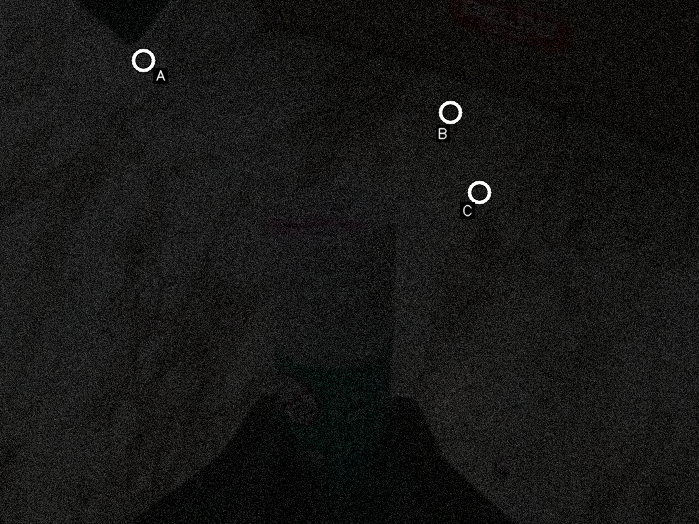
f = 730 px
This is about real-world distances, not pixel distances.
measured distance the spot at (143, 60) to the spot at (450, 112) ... 23.3 cm
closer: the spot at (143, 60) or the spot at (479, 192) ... The spot at (479, 192)
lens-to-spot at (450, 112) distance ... 50.6 cm
